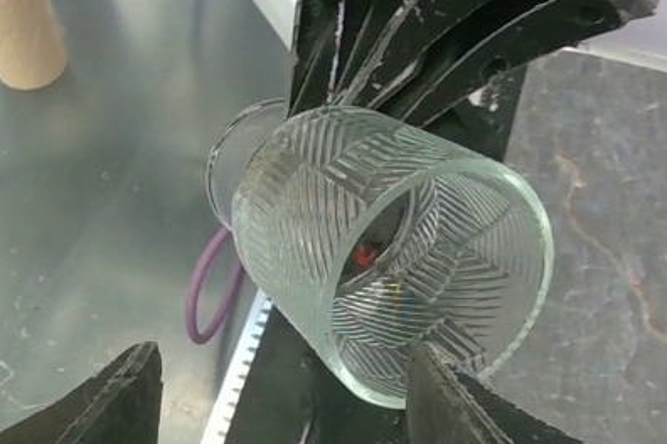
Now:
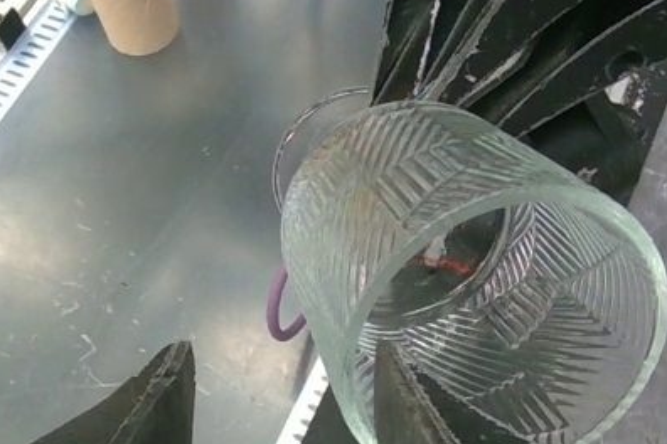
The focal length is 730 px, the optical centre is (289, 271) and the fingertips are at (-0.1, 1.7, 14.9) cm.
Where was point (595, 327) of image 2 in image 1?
[496, 273]
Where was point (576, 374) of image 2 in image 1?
[485, 311]
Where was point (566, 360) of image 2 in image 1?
[475, 303]
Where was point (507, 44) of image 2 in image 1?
[405, 57]
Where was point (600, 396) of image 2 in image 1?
[506, 324]
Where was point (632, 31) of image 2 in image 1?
[498, 43]
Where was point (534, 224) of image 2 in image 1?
[437, 200]
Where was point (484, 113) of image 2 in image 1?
[389, 113]
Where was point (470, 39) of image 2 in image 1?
[375, 54]
